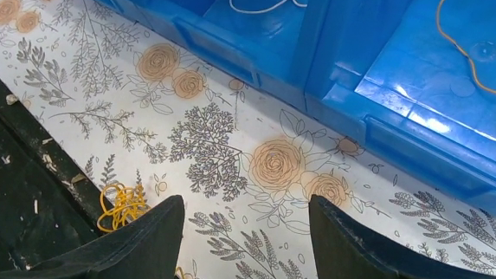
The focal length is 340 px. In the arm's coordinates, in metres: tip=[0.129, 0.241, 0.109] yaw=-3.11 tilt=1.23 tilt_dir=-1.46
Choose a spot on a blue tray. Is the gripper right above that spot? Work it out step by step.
Blue tray: pixel (361, 61)
Where the gripper would land: (278, 234)
Error right in the image ≈ 0.064 m
Error up in the image ≈ 0.106 m
Image right, in the arm's axes = (cos(yaw), sin(yaw)) = (cos(-3.11), sin(-3.11)) = (-1.000, -0.032)
Image up, in the arm's axes = (-sin(yaw), cos(yaw)) = (0.032, -1.000)
Move = error right × image right + error up × image up = 0.064 × (-1.000, -0.032) + 0.106 × (0.032, -1.000) = (-0.061, -0.108) m
New position = tip + move = (0.129, 0.241) + (-0.061, -0.108) = (0.068, 0.133) m
Length of the move = √((-0.061)² + (-0.108)²) = 0.124 m
Lined up (within 0.02 m)? 0.124 ≥ 0.02, so no
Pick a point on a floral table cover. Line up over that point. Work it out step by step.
Floral table cover: pixel (139, 111)
Where the gripper would land: (278, 234)
Error right in the image ≈ -0.117 m
Error up in the image ≈ 0.107 m
Image right, in the arm's axes = (cos(yaw), sin(yaw)) = (cos(-3.11), sin(-3.11)) = (-1.000, -0.032)
Image up, in the arm's axes = (-sin(yaw), cos(yaw)) = (0.032, -1.000)
Move = error right × image right + error up × image up = -0.117 × (-1.000, -0.032) + 0.107 × (0.032, -1.000) = (0.120, -0.103) m
New position = tip + move = (0.129, 0.241) + (0.120, -0.103) = (0.249, 0.138) m
Length of the move = √(0.120² + (-0.103)²) = 0.158 m
Lined up to begin with (within 0.02 m)? 0.158 ≥ 0.02, so no
